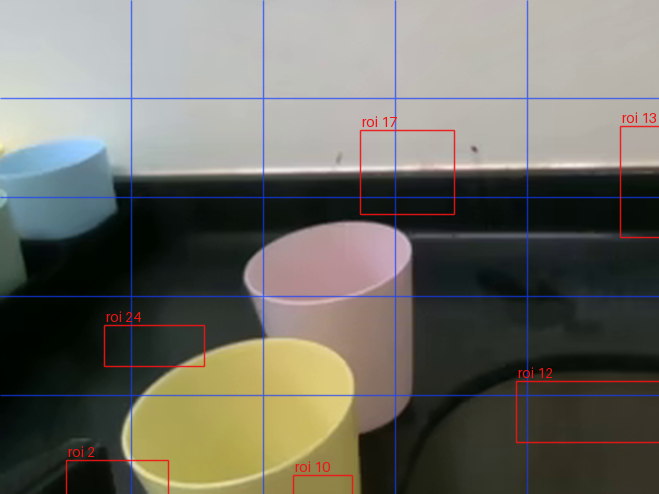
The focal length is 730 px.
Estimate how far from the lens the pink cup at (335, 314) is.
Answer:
It's 0.308 meters away.
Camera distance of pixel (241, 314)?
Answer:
0.468 meters or so.
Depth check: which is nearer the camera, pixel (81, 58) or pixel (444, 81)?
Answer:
That's pixel (444, 81).
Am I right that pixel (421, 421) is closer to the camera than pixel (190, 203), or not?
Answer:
yes
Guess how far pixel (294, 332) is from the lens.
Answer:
Approximately 0.315 meters.
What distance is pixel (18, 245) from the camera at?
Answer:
0.477 meters from the camera.
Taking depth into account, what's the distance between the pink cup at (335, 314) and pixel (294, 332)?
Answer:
Best guess: 0.020 meters.
